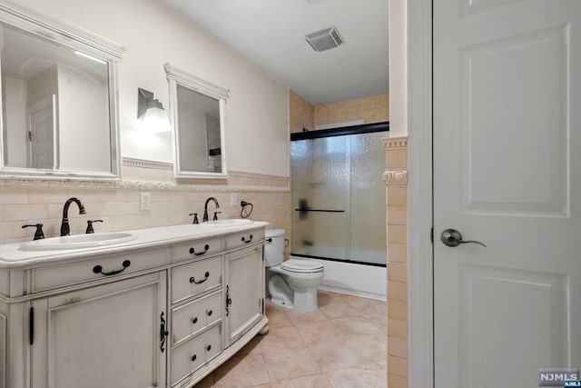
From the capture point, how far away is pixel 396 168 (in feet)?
3.94

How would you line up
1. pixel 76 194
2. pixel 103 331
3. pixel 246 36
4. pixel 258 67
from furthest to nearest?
pixel 258 67
pixel 246 36
pixel 76 194
pixel 103 331

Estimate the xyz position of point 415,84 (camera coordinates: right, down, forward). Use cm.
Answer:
(55, -48, 115)

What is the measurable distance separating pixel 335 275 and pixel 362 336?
1.05m

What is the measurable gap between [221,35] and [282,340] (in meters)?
2.56

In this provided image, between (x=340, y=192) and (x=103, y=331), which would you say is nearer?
(x=103, y=331)

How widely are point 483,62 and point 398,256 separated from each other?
34.7 inches

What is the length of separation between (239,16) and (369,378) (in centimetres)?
268

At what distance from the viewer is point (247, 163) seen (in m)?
2.65

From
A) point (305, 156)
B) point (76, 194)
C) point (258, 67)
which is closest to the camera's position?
point (76, 194)

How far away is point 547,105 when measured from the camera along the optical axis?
97cm

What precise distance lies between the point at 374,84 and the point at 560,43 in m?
2.44

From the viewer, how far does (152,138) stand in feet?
5.88

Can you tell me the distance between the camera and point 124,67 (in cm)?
162

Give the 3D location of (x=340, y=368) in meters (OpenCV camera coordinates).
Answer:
(0.32, 1.10, 1.65)

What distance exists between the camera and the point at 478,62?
3.47 ft

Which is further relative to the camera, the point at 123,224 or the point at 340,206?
the point at 340,206

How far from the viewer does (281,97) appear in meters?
3.26

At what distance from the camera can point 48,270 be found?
36.4 inches

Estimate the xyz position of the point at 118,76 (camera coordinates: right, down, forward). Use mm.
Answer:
(-1045, -711, 1582)

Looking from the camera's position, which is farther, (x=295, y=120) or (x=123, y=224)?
(x=295, y=120)

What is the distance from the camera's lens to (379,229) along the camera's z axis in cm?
296

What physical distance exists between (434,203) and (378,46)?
1956mm
